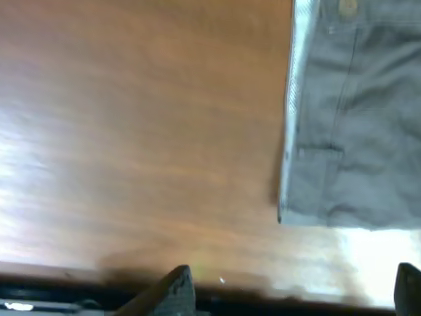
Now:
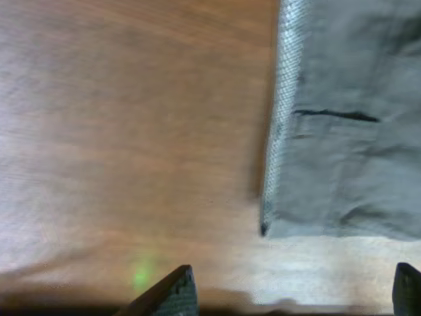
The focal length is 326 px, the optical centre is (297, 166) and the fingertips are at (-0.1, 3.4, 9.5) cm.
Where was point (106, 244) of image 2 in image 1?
[181, 234]
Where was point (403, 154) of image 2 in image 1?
[358, 169]
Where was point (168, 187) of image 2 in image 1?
[222, 193]
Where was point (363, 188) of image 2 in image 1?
[338, 191]
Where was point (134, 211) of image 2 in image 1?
[201, 210]
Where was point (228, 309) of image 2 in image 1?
[255, 292]
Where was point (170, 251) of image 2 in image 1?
[221, 240]
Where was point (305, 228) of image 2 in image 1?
[306, 217]
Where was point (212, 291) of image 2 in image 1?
[244, 275]
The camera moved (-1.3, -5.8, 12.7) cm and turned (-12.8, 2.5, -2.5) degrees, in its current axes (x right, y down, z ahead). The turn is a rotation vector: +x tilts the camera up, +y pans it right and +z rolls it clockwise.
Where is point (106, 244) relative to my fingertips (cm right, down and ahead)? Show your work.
Same point in image 1: (181, 234)
Lens distortion: small
Without the rotation = (181, 234) rotated by (12.8, -2.5, 2.5) degrees = (166, 155)
Parallax in y = 155 - 244 = -89 px
Pixels from centre = 155 - 166 = -11 px
Depth = (focal length × move down - pixels from centre × move ahead) / parallax = (326 × (-5.8) - (-11) × 12.7) / (-89) = (-1890.8 - (-139.7)) / (-89) = -1751.1 / (-89) = 19.7 cm
Right of the camera ≈ -11.7 cm
Down from the camera ≈ 4.8 cm
From the fingertips = (right, down, depth) - fingertips = (-11.7, 4.8, 19.7) - (-0.1, 3.4, 9.5) = (-11.6, 1.4, 10.2) cm
Would the fingertips close on that exact spot? no
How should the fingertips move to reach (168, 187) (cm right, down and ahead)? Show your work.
Same point in image 1: (222, 193)
Lens distortion: small
Without the rotation = (222, 193) rotated by (12.8, -2.5, 2.5) degrees = (207, 116)
Parallax in y = 116 - 187 = -71 px
Pixels from centre = 116 - 166 = -50 px
Depth = (focal length × move down - pixels from centre × move ahead) / parallax = (326 × (-5.8) - (-50) × 12.7) / (-71) = (-1890.8 - (-635)) / (-71) = -1255.8 / (-71) = 17.7 cm
Right of the camera = (x - centre x) × depth / focal length = (168 - 297) × 17.7 / 326 = -7.0 cm
Down from the camera = (y - centre y) × depth / focal length = (187 - 166) × 17.7 / 326 = 1.1 cm
From the fingertips = (right, down, depth) - fingertips = (-7.0, 1.1, 17.7) - (-0.1, 3.4, 9.5) = (-6.9, -2.3, 8.2) cm
Would the fingertips close on that exact spot? no
